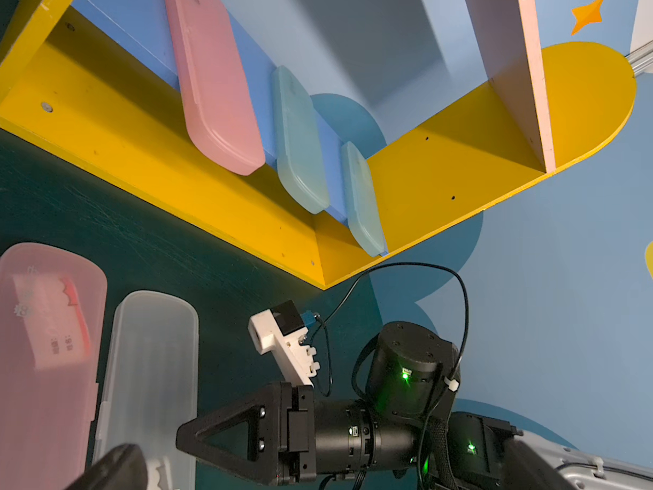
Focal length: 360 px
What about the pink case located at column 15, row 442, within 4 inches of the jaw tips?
no
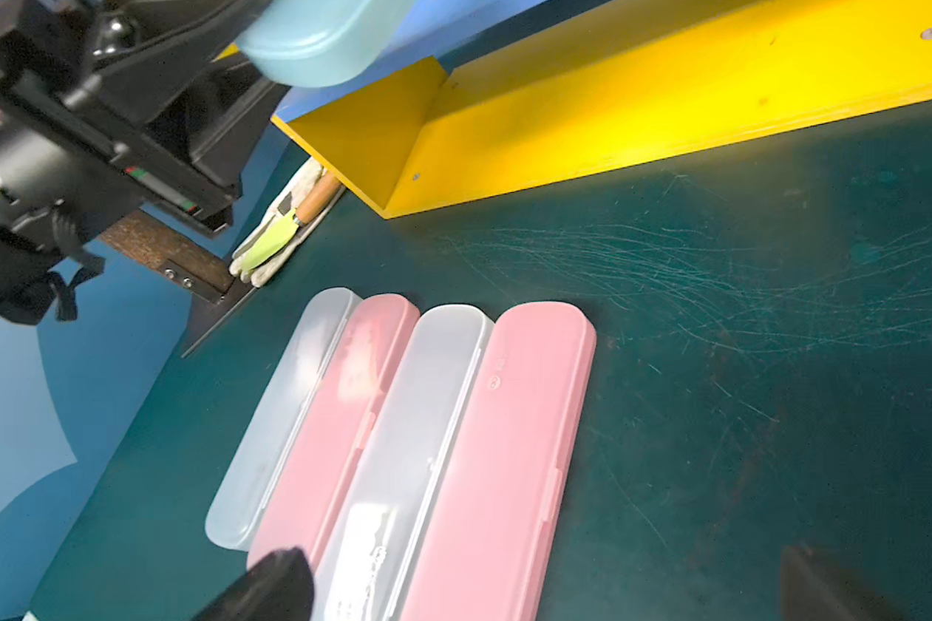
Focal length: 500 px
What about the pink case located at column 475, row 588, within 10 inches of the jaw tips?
yes
